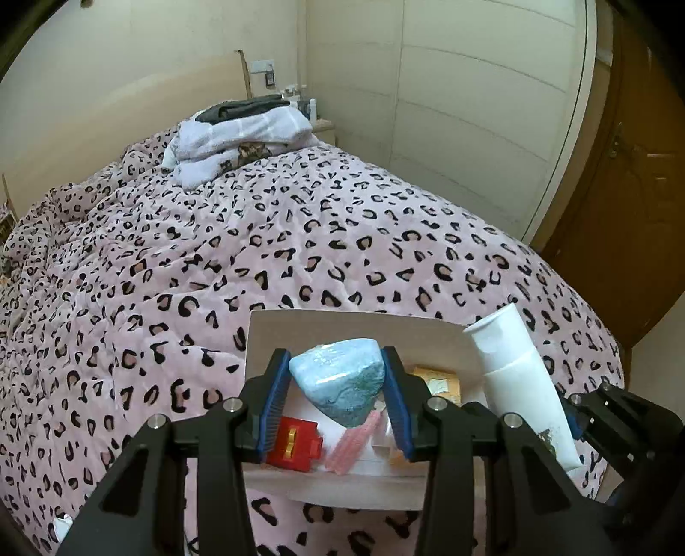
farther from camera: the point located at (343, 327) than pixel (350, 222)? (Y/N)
N

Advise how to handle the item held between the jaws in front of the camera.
Grip it firmly; its uneven shape could slip.

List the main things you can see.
A bed with a spotted cover, folded cloths, an open box, a blue-green stone-like object, a red item, a pink item, a white cylindrical container, pale panels, a brown door and two black grippers.

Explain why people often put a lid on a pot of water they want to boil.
The lid traps heat, so the water boils sooner and less energy is wasted.

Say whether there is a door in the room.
Yes, there is.

